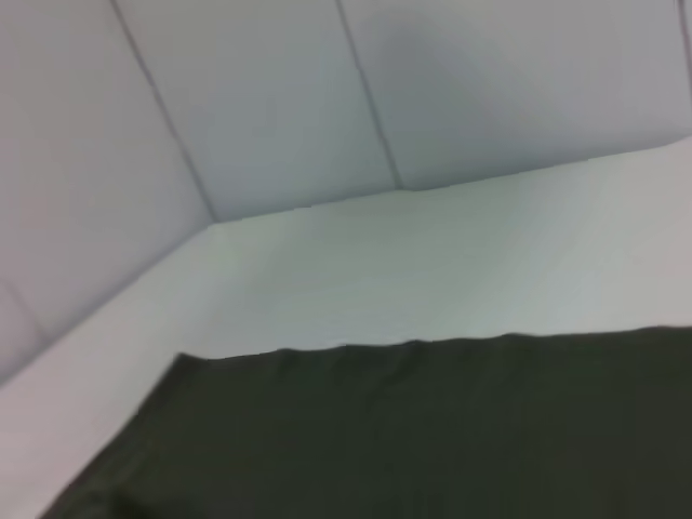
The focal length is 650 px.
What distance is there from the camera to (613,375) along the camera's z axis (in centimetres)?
44.3

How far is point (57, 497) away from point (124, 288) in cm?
49.2

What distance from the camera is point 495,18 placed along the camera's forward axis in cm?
76.8

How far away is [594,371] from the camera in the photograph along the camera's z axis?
45.3 centimetres

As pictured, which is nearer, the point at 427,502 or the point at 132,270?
the point at 427,502

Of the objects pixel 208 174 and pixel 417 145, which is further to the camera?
pixel 208 174

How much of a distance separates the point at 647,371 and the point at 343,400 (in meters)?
0.223

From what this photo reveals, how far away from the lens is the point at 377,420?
48.7cm

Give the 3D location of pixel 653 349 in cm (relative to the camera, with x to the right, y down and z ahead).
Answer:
(20.7, 6.0, 45.3)

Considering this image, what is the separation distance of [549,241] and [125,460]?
0.440 m

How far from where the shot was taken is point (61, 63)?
91.1cm

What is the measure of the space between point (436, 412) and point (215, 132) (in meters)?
0.698

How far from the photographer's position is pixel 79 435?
63.4cm

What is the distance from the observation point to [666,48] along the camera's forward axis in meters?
0.715

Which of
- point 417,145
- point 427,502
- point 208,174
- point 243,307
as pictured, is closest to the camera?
point 427,502

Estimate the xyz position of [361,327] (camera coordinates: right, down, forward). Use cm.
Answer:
(0.9, 6.2, 62.5)

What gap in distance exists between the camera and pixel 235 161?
1.046 meters

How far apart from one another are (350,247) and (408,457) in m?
0.415

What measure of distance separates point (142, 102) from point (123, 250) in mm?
232

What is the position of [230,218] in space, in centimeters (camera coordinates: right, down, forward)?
(-20.7, -7.4, 111.9)

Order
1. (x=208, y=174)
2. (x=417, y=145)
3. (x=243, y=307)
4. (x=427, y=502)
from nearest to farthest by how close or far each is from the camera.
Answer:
(x=427, y=502) → (x=243, y=307) → (x=417, y=145) → (x=208, y=174)

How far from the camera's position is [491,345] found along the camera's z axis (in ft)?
1.716
